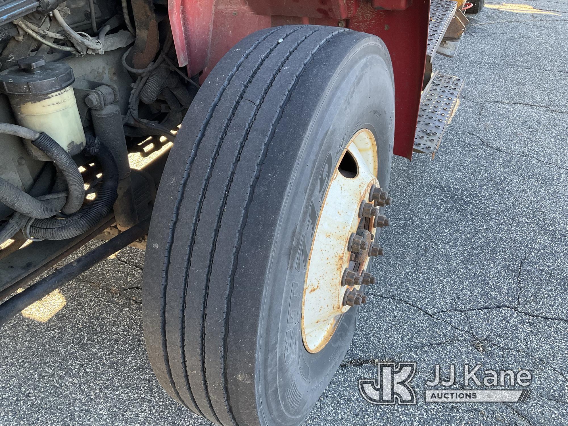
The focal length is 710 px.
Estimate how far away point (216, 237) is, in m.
1.58
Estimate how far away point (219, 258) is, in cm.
157.1
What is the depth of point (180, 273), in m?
1.61
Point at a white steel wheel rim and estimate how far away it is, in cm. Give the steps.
Pixel: (337, 242)
Edge pixels: (310, 351), (364, 128)
Apparent size = √((364 - 310)² + (351 - 128)²) = 229 px
Real size ≈ 60.2 cm
Distance = focal length · real size / apparent size = 710 · 60.2 / 229 = 186.6 cm
